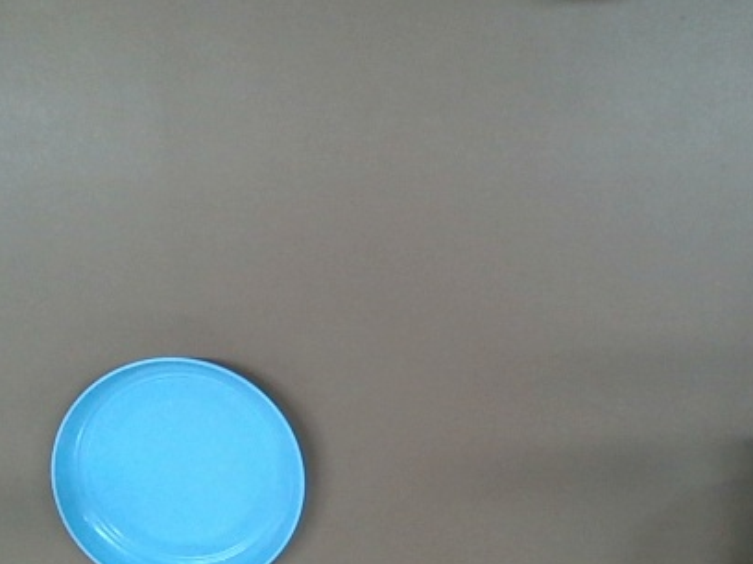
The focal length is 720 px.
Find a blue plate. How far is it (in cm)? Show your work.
Position in the image: (178, 461)
Endpoints: (52, 476), (303, 476)
Size in the image = 303 - 52 = 251 px
True size: about 20.1 cm
Depth = focal length * true size / size in the image = 720 * 20.1 / 251 = 57.7 cm
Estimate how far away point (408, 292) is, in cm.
54.6
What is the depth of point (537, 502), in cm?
58.4
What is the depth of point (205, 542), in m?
0.589
